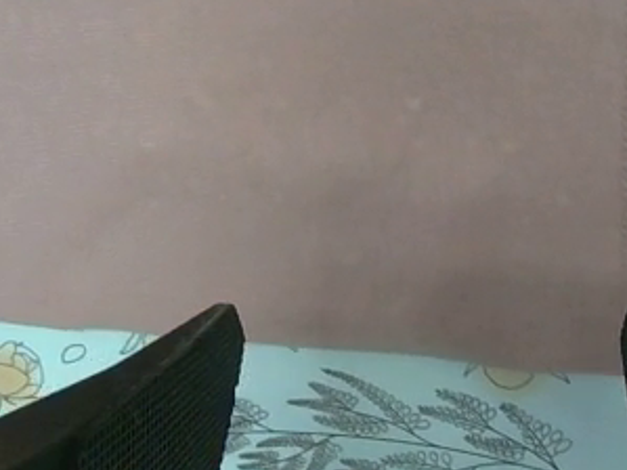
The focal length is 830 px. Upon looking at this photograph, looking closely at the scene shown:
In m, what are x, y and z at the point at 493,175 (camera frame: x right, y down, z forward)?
(0.040, -0.013, 0.178)

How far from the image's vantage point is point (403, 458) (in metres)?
0.206

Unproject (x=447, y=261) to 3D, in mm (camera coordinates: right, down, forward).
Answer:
(31, 6, 187)

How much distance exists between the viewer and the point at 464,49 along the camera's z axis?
0.172 meters

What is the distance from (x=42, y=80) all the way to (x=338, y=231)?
0.080 metres

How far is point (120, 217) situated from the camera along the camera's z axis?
0.692 ft

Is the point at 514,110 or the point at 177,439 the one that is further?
the point at 514,110

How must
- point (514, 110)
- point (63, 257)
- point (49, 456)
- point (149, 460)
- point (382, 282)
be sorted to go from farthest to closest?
point (63, 257) → point (382, 282) → point (514, 110) → point (149, 460) → point (49, 456)

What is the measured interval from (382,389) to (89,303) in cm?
7.9

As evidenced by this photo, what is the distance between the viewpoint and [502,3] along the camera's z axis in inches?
6.55

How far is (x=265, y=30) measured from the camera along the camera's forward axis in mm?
185

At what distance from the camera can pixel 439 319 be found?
0.630ft

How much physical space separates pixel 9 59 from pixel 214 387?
0.367ft

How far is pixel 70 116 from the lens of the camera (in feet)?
0.680

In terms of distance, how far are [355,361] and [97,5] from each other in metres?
0.103

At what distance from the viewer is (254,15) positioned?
0.185 m

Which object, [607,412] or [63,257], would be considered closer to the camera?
[607,412]

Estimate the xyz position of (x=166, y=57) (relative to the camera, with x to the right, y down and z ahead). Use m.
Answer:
(-0.033, -0.041, 0.194)

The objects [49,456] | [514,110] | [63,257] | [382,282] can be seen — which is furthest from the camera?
[63,257]

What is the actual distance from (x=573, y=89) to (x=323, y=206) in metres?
0.063

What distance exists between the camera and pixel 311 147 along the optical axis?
7.45 inches

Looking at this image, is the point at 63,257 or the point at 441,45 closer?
the point at 441,45

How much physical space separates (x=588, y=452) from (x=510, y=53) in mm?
96
